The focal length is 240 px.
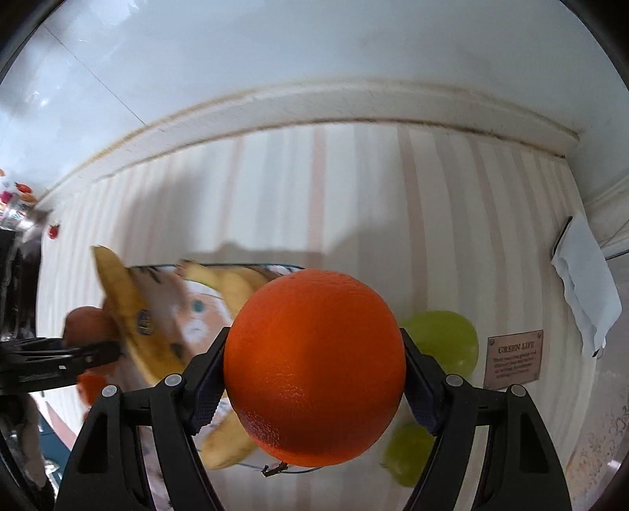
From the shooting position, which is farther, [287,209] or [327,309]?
[287,209]

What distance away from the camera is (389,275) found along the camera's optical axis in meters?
0.178

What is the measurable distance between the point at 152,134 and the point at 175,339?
0.230m

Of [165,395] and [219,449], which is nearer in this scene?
[165,395]

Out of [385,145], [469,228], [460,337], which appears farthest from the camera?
[385,145]

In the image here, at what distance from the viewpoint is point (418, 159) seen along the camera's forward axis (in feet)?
0.630

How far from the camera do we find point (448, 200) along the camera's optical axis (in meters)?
0.181

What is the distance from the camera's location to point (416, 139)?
0.196 metres

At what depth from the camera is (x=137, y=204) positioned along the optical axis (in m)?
0.234

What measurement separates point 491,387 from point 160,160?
43.1 cm

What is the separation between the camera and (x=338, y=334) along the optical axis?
0.235ft

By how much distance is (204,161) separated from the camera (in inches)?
8.93

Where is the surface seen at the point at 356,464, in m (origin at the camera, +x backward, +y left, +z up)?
(-0.150, -0.036, -0.165)

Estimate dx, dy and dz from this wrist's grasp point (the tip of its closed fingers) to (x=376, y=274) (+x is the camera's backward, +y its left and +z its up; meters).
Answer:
(-0.050, -0.046, 0.030)

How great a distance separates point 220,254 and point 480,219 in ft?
0.764

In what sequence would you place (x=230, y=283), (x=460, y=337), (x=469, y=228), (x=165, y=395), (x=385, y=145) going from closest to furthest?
1. (x=165, y=395)
2. (x=460, y=337)
3. (x=230, y=283)
4. (x=469, y=228)
5. (x=385, y=145)

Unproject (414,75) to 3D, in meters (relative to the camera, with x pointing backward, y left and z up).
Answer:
(-0.154, -0.092, 0.172)

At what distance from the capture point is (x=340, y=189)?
197mm

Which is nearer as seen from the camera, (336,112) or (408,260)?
(408,260)

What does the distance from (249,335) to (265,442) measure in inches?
1.70

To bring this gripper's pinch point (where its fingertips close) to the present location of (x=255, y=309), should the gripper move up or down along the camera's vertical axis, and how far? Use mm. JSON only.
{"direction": "up", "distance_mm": 22}

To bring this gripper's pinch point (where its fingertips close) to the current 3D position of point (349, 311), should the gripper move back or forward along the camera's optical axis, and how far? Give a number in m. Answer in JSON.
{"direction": "back", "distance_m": 0.053}

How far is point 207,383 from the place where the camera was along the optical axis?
7.2cm

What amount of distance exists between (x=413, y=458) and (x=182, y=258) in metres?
0.251

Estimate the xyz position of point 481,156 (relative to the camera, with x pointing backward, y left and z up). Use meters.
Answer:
(-0.183, -0.171, 0.112)

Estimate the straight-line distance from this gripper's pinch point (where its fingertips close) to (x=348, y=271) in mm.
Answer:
68

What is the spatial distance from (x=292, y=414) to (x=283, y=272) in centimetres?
10.5
